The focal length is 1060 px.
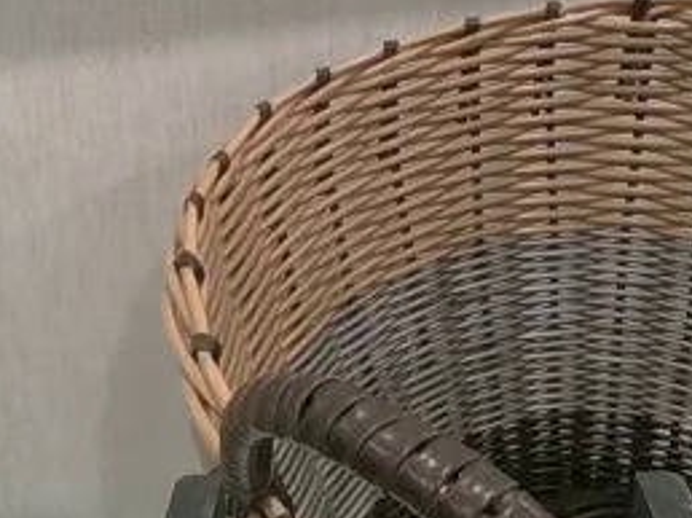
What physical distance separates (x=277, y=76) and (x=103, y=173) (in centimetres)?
10.8

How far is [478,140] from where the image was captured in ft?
1.67

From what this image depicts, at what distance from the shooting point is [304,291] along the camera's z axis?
47.1 centimetres

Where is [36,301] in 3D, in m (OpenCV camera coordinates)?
(-0.172, 0.023, 0.592)

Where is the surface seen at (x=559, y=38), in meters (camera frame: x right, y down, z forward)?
(0.102, -0.105, 0.494)

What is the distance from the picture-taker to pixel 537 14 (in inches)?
19.20

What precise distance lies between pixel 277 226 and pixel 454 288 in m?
0.13

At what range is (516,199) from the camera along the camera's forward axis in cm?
52.9

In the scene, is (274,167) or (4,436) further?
(4,436)

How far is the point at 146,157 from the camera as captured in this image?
22.45 inches

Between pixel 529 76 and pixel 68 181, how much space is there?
24.7 cm

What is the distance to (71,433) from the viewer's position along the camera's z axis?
650 mm

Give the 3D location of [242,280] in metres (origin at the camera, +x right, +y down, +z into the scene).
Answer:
(-0.040, 0.008, 0.414)

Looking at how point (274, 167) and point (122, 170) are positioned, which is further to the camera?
point (122, 170)

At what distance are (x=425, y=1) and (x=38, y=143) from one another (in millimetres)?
224

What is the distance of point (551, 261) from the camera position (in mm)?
547

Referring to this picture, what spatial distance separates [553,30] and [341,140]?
0.382ft

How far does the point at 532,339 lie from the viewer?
0.57 m

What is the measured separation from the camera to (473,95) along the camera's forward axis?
499mm

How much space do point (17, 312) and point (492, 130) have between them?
28.2 centimetres
